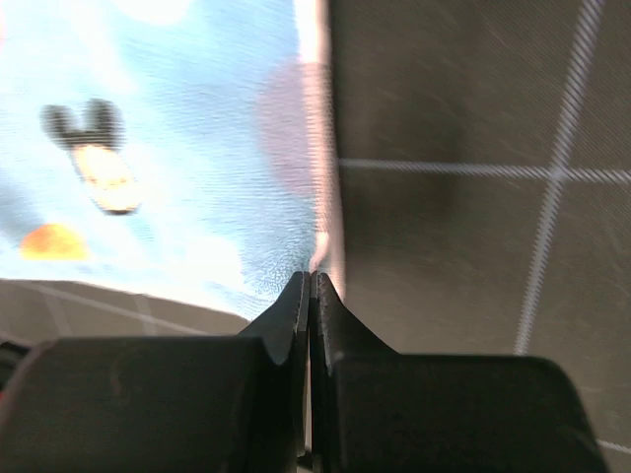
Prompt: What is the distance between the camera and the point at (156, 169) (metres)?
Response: roughly 0.178 m

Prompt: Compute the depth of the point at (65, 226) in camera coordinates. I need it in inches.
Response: roughly 9.0 in

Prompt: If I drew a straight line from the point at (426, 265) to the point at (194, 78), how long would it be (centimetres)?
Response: roughly 11.6 cm

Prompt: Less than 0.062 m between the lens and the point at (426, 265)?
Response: nope

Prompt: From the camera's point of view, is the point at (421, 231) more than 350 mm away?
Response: nope

